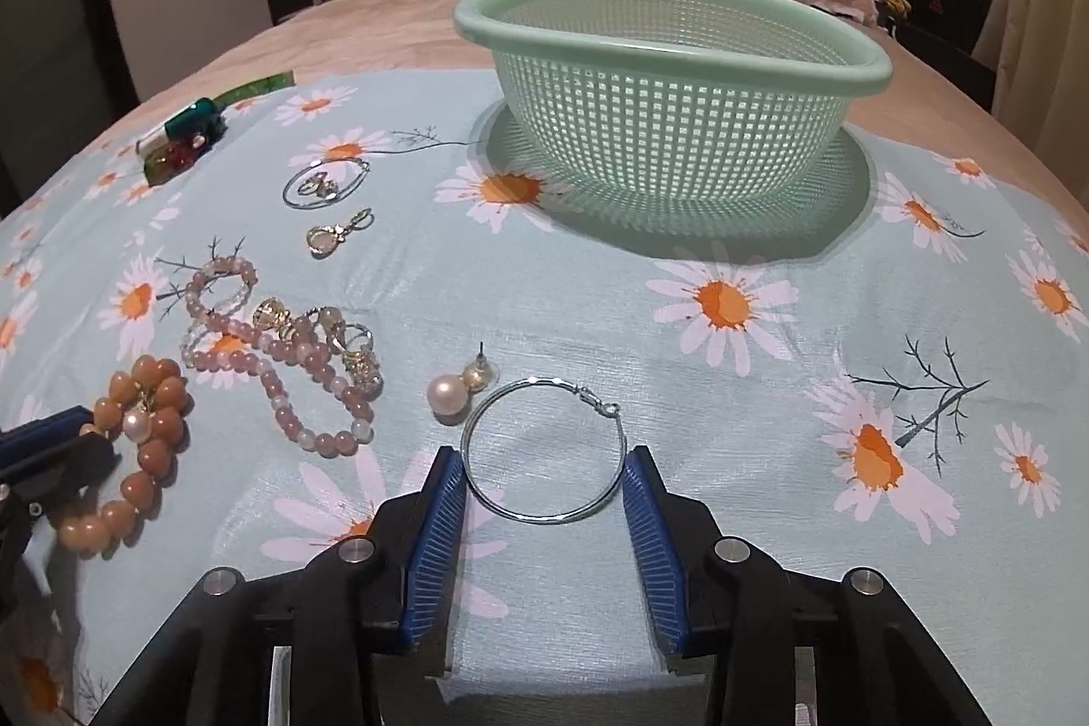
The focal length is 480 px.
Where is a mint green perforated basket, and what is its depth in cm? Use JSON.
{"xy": [663, 87], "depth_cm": 12.5}
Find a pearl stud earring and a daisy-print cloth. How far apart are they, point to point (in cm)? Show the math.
Pearl stud earring: pixel (450, 393), depth ≈ 13.2 cm
Daisy-print cloth: pixel (908, 379), depth ≈ 12.7 cm
Offset in the image plane ≈ 15.3 cm
Depth offset = 13.2 − 12.7 = 0.5 cm
Straight-line distance = √(offset in the image plane² + depth offset²) = √(15.3² + 0.5²) = 15.3 cm
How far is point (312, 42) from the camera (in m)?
0.51
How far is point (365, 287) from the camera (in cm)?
16.5
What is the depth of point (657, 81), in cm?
12.3
